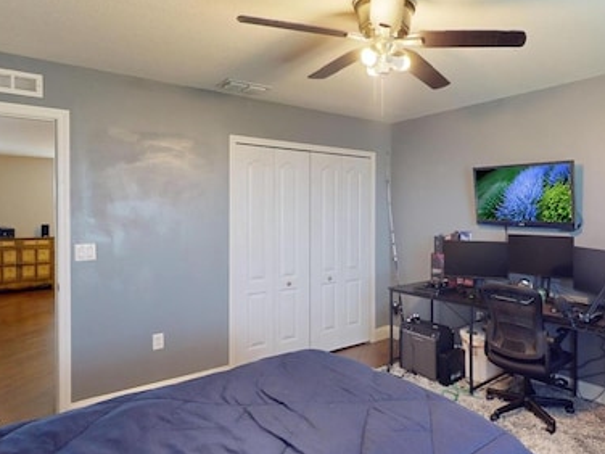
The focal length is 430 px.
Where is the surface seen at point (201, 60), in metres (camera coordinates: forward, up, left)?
(2.93, 1.12, 0.65)

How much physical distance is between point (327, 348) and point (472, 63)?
2.99 m

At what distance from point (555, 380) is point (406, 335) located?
123cm

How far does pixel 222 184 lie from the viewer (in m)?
3.77

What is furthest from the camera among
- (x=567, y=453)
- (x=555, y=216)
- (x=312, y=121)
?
(x=312, y=121)

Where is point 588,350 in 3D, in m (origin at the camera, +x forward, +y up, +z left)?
(3.02, -0.94, -2.18)

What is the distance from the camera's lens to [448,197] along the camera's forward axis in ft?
13.4

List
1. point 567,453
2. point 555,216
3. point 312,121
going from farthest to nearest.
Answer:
1. point 312,121
2. point 555,216
3. point 567,453

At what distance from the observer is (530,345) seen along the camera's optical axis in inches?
105

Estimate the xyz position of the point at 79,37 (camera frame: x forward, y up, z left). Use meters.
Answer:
(2.65, 1.11, 1.28)

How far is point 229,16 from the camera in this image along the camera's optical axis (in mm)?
2274

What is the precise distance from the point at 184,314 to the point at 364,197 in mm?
2151

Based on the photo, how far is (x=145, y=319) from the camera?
3.49 meters

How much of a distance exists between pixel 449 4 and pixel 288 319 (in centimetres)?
305

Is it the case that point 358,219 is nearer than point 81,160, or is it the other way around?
point 81,160

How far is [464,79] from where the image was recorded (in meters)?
3.11

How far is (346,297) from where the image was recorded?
4514 millimetres

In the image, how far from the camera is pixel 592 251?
9.19ft

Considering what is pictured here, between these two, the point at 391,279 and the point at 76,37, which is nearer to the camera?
the point at 76,37

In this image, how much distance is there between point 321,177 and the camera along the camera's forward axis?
4.30 m

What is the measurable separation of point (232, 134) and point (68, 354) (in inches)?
80.3

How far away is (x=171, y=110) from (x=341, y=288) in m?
2.35
